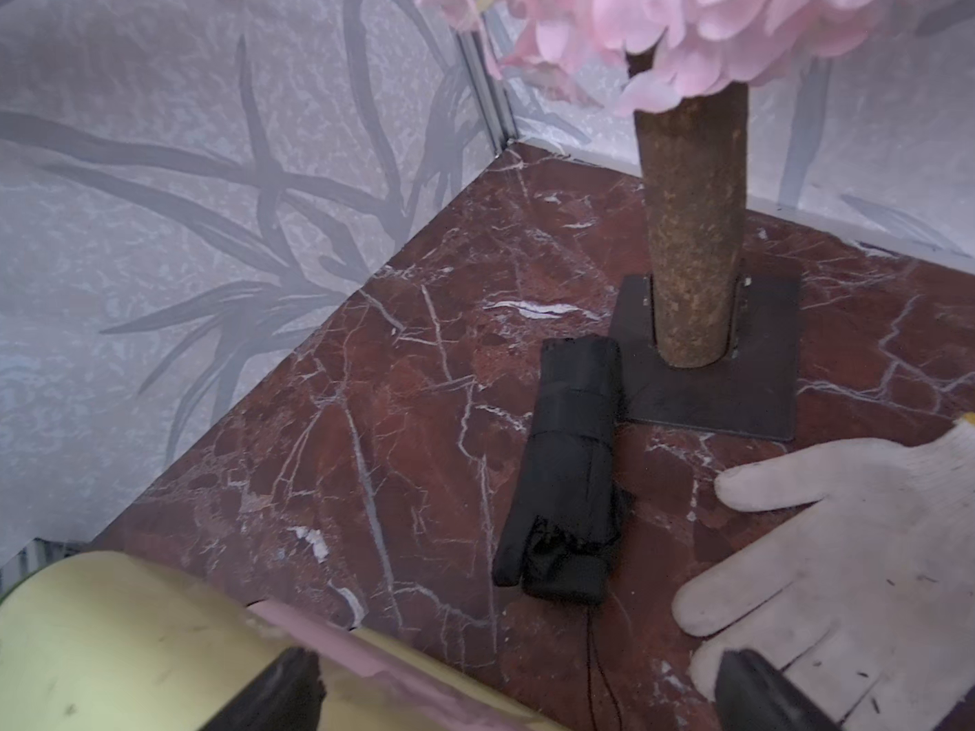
whats the distance gripper tips -> the trunk at x=695, y=221
Answer in mm. Digits only.
232
would 90 mm of forward travel leave the gripper short of the white glove at x=887, y=557
yes
The gripper must shift which way to line up with the white glove at x=887, y=557, left or right?
right
